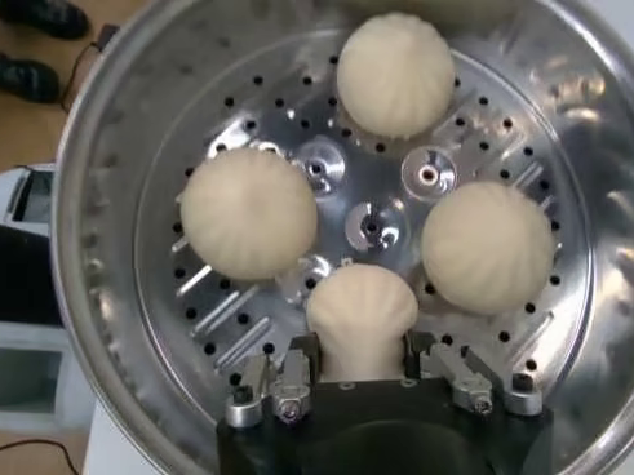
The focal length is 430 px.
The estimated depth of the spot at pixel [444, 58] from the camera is 23.7 centimeters.
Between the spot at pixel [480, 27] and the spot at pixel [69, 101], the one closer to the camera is the spot at pixel [480, 27].
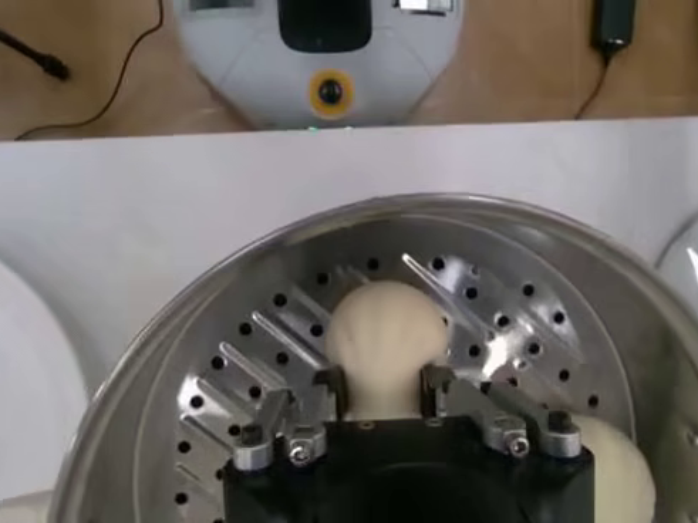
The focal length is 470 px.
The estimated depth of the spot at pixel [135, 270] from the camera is 38.1 centimeters.
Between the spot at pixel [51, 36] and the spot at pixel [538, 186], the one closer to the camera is the spot at pixel [538, 186].
